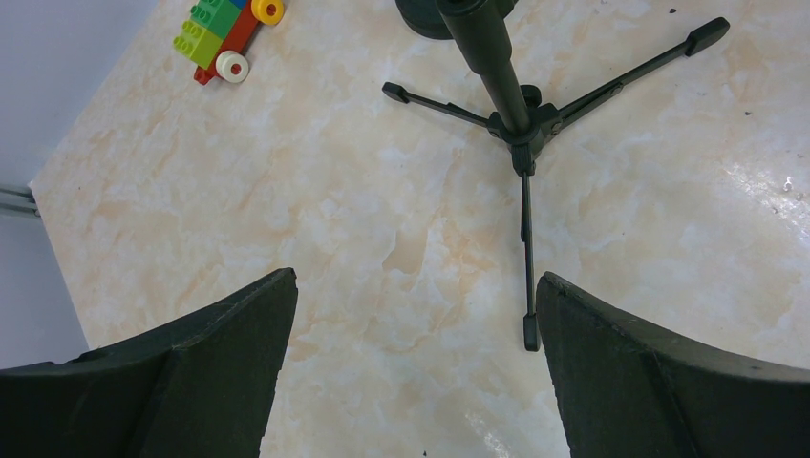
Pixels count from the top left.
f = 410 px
> Tell me the sideways distance I'd have to cover to line up with the coloured toy brick car. Give it in centimetres. Positive means left.
18.2
> Say the depth of the coloured toy brick car. Give it in centimetres.
37.2
> Where is the black tripod stand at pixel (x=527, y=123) left-right relative to the gripper fingers, and how far? Give it in centimetres. Positive means left.
-6.2
> How far should the end effector advance along its axis to be level with the black tripod stand? Give it in centimetres.
10.5
